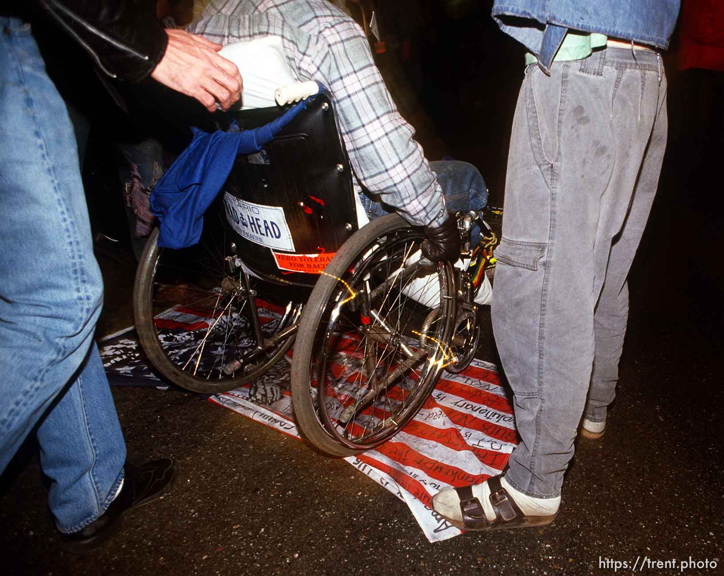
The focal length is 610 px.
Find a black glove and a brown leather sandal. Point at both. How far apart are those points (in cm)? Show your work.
Black glove: at (442, 241), depth ≈ 147.0 cm
Brown leather sandal: at (499, 507), depth ≈ 134.3 cm
Difference across the image ≈ 60.9 cm
Depth difference = 147.0 - 134.3 = 12.7 cm
Distance = √(difference across the image² + depth difference²) = √(60.9² + 12.7²) = 62.2 cm
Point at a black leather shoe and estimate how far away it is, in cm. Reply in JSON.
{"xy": [124, 503], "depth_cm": 141.2}
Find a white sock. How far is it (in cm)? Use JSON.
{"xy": [483, 495], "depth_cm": 137.7}
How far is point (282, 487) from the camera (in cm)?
151.6
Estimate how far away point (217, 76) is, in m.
1.113
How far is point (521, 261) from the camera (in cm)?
117.4
